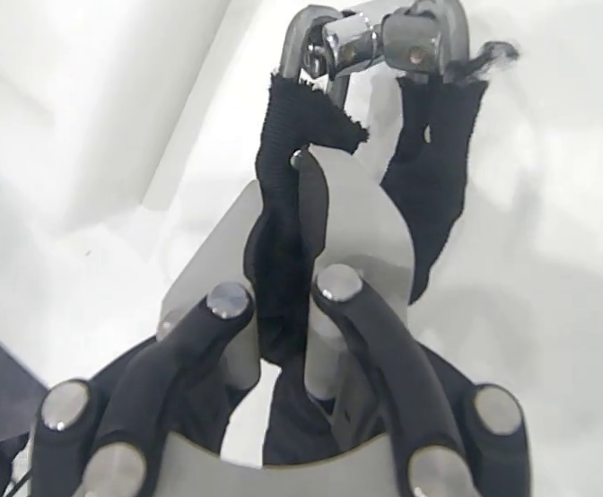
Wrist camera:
camera-to-spot at x=231, y=120 distance: 17.9 centimeters
farther object (the spot at x=149, y=30 | the spot at x=493, y=219): The spot at x=493, y=219
the spot at x=39, y=65 distance from lens: 18.6 centimeters
camera distance the spot at x=5, y=294 minus the spot at x=522, y=368: 11.4 centimeters
distance the spot at x=493, y=219 to the spot at x=71, y=334: 25.3 centimeters
distance from camera to the spot at x=71, y=334: 27.3 centimeters
the spot at x=231, y=120 to the spot at x=39, y=65 dist: 10.0 centimeters
